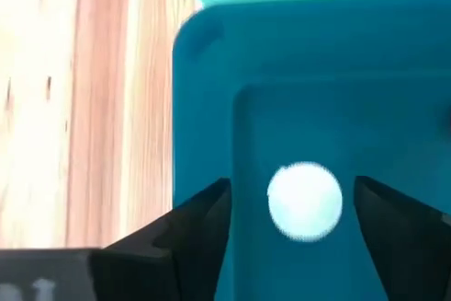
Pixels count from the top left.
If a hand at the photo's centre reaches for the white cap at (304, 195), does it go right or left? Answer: right
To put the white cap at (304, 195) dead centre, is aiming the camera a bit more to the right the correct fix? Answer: yes
